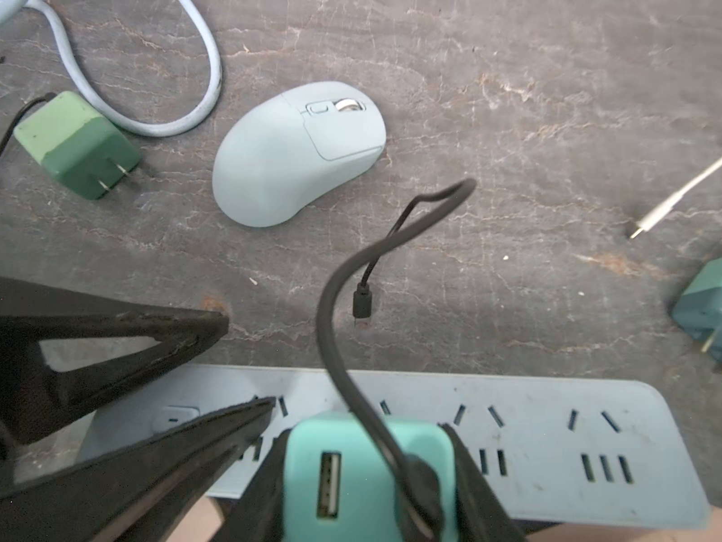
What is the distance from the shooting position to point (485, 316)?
0.172 meters

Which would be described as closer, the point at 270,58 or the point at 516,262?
the point at 516,262

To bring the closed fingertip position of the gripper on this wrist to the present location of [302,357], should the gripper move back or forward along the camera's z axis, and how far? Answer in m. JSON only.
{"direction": "forward", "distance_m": 0.070}

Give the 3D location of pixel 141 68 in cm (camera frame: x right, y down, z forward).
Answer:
(-15.7, -13.4, 21.7)

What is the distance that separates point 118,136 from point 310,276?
13.6 cm

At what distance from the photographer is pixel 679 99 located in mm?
217

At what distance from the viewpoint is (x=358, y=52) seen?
0.225 m

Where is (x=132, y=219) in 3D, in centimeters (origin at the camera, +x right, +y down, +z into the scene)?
(-13.9, -2.9, 18.6)

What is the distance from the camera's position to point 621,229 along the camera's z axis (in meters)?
0.188

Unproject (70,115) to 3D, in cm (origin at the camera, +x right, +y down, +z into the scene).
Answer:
(-16.6, -8.3, 17.5)

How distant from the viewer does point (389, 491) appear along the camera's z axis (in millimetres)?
67

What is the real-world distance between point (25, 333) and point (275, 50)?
0.218 m

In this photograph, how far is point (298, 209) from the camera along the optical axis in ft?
0.598

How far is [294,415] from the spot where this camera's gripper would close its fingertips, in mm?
39

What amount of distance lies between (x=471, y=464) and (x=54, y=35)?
34.7 cm

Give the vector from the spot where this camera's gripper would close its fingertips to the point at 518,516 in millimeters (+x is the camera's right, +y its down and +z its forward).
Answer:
(51, 27, 6)

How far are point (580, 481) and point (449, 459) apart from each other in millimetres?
71

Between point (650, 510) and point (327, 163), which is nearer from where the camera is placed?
point (650, 510)

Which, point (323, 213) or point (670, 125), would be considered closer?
point (323, 213)

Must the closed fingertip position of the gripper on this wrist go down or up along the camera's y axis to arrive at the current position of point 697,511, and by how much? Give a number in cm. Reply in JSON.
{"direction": "down", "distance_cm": 2.3}

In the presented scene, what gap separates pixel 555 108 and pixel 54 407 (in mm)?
311

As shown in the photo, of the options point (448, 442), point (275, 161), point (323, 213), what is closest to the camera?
point (448, 442)

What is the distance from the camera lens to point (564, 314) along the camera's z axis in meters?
0.173

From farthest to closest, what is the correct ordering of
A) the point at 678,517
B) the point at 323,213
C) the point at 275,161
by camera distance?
the point at 323,213 → the point at 275,161 → the point at 678,517

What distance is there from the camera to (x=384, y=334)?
0.169 meters

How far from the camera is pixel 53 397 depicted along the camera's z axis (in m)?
0.112

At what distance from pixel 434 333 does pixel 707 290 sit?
0.478 ft
